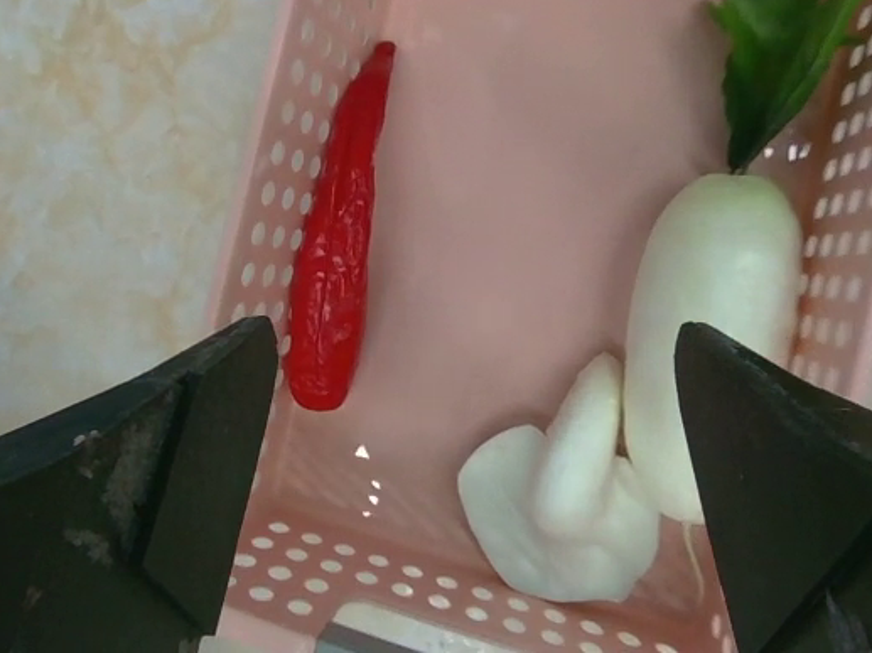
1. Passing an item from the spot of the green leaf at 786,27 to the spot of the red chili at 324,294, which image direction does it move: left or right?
Left
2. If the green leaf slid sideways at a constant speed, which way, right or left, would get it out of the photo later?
Left
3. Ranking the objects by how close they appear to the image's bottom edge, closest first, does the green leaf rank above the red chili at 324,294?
No
